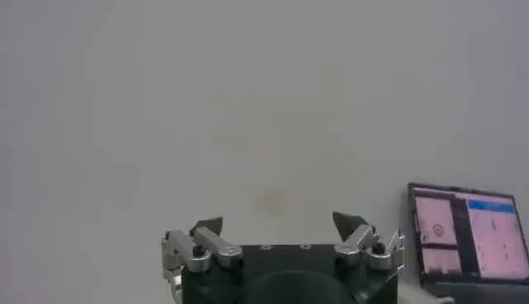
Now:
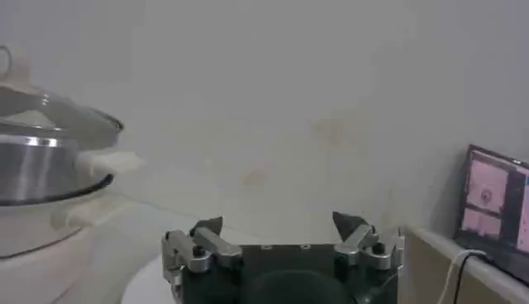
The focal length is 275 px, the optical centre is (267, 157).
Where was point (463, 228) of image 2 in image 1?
[426, 271]
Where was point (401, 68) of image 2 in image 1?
[324, 126]
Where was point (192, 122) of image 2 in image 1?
[118, 228]
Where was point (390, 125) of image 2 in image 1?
[329, 182]
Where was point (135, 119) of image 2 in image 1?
[49, 240]
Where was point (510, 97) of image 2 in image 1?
[428, 132]
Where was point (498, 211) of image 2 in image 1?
[452, 242]
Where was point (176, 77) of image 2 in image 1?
[92, 183]
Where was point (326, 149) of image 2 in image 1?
[270, 223]
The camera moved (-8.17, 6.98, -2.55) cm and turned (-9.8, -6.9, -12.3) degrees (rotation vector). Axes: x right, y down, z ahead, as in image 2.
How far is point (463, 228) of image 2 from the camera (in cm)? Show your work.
Match in image 1: (426, 271)
Lens distortion: small
With the camera's turn undone = (426, 271) rotated by (9.8, 6.9, 12.3) degrees = (437, 260)
Disparity in y = 260 - 228 = 32 px
Pixels from centre = 260 - 157 = 103 px
Depth = (focal length * move down - pixels from centre * move ahead) / disparity = (275 * 6.98 - 103 * (-2.55)) / 32 = (1919.5 - (-262.65)) / 32 = 2182.15 / 32 = 68.2 cm
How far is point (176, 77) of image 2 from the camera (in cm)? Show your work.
Match in image 1: (92, 183)
Lens distortion: small
With the camera's turn undone = (92, 183) rotated by (9.8, 6.9, 12.3) degrees = (137, 104)
Disparity in x = 137 - 176 = -39 px
Pixels from centre = 137 - 267 = -130 px
Depth = (focal length * move right - pixels from centre * move ahead) / disparity = (275 * (-8.17) - (-130) * (-2.55)) / (-39) = (-2246.75 - 331.5) / (-39) = -2578.25 / (-39) = 66.1 cm
